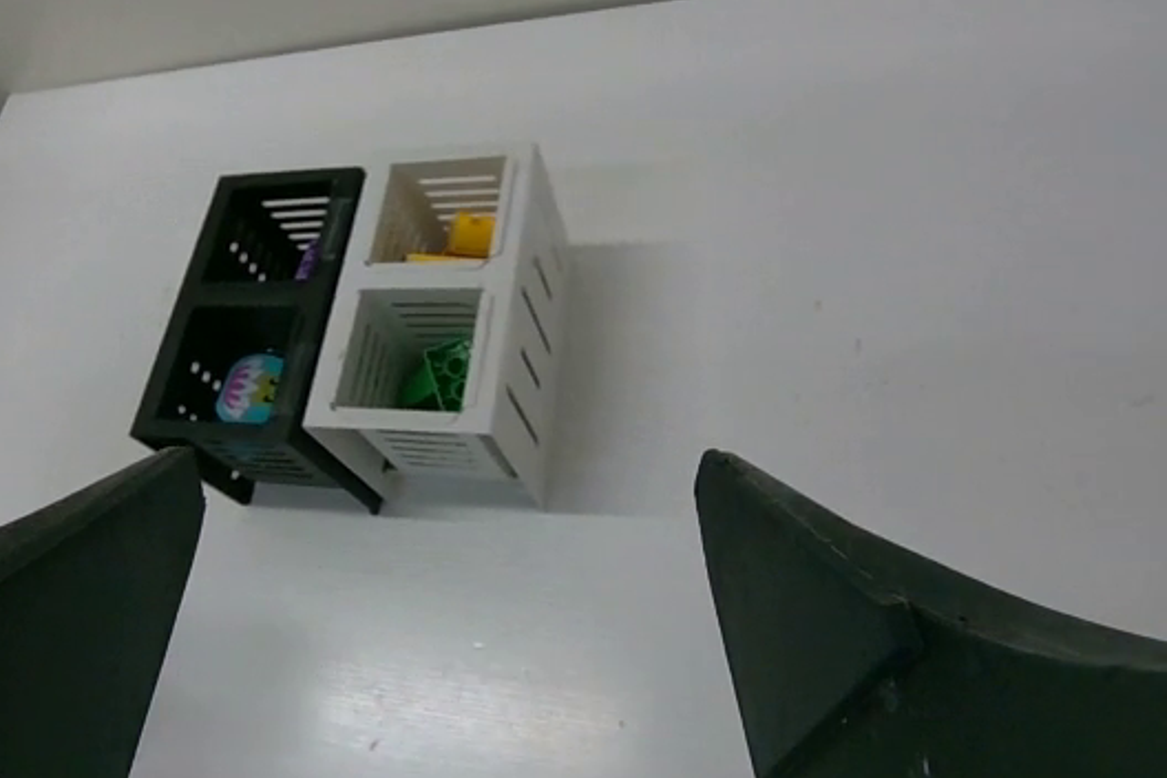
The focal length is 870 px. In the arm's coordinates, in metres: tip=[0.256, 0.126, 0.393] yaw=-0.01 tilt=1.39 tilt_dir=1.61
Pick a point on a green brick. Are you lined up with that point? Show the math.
Green brick: at (443, 374)
Spot straight below the gripper: (691, 729)
Error right in the picture: about -0.117 m
Error up in the picture: about 0.196 m
Picture right, in the arm's axes = (cos(yaw), sin(yaw)) = (cos(-0.01), sin(-0.01)) = (1.000, -0.010)
Picture up, in the arm's axes = (-sin(yaw), cos(yaw)) = (0.010, 1.000)
Move = error right * picture right + error up * picture up = -0.117 * (1.000, -0.010) + 0.196 * (0.010, 1.000) = (-0.115, 0.197) m
Target = tip + move = (0.256, 0.126) + (-0.115, 0.197) = (0.141, 0.323) m
Distance to move = sqrt((-0.115)^2 + 0.197^2) = 0.228 m
Lined up (within 0.02 m)? 0.228 >= 0.02, so no
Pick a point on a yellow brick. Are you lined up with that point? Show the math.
Yellow brick: at (465, 235)
Spot straight below the gripper: (691, 729)
Error right in the picture: about -0.097 m
Error up in the picture: about 0.283 m
Picture right, in the arm's axes = (cos(yaw), sin(yaw)) = (cos(-0.01), sin(-0.01)) = (1.000, -0.010)
Picture up, in the arm's axes = (-sin(yaw), cos(yaw)) = (0.010, 1.000)
Move = error right * picture right + error up * picture up = -0.097 * (1.000, -0.010) + 0.283 * (0.010, 1.000) = (-0.094, 0.284) m
Target = tip + move = (0.256, 0.126) + (-0.094, 0.284) = (0.162, 0.410) m
Distance to move = sqrt((-0.094)^2 + 0.284^2) = 0.299 m
Lined up (within 0.02 m)? 0.299 >= 0.02, so no
